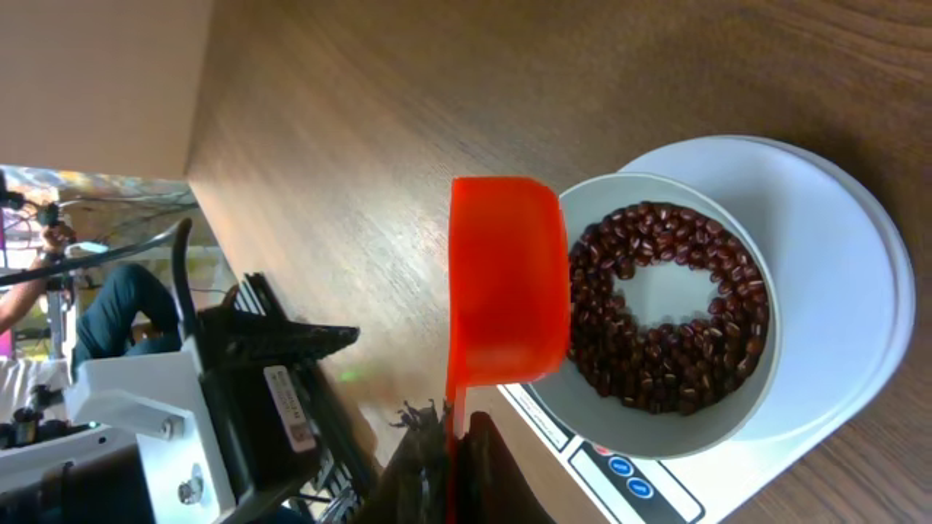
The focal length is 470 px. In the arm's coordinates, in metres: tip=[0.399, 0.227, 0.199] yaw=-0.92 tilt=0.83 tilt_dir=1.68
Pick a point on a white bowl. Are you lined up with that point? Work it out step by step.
White bowl: pixel (667, 291)
Going straight down, the gripper lands at: (706, 329)
Error right in the image ≈ -0.019 m
Error up in the image ≈ 0.016 m
Image right, in the arm's axes = (cos(yaw), sin(yaw)) = (cos(-0.92), sin(-0.92)) = (0.606, -0.796)
Image up, in the arm's axes = (-sin(yaw), cos(yaw)) = (0.796, 0.606)
Move = error right × image right + error up × image up = -0.019 × (0.606, -0.796) + 0.016 × (0.796, 0.606) = (0.001, 0.025) m
Goal = tip + move = (0.399, 0.227) + (0.001, 0.025) = (0.400, 0.252) m
Length of the move = √(0.001² + 0.025²) = 0.025 m
Lined up (within 0.02 m)? 0.025 ≥ 0.02, so no
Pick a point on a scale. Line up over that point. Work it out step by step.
Scale: pixel (820, 226)
Going straight down, the gripper lands at: (706, 329)
Error right in the image ≈ 0.039 m
Error up in the image ≈ 0.046 m
Image right, in the arm's axes = (cos(yaw), sin(yaw)) = (cos(-0.92), sin(-0.92)) = (0.606, -0.796)
Image up, in the arm's axes = (-sin(yaw), cos(yaw)) = (0.796, 0.606)
Move = error right × image right + error up × image up = 0.039 × (0.606, -0.796) + 0.046 × (0.796, 0.606) = (0.060, -0.003) m
Goal = tip + move = (0.399, 0.227) + (0.060, -0.003) = (0.459, 0.224) m
Length of the move = √(0.060² + (-0.003)²) = 0.060 m
Lined up before the move (within 0.02 m)? 0.060 ≥ 0.02, so no
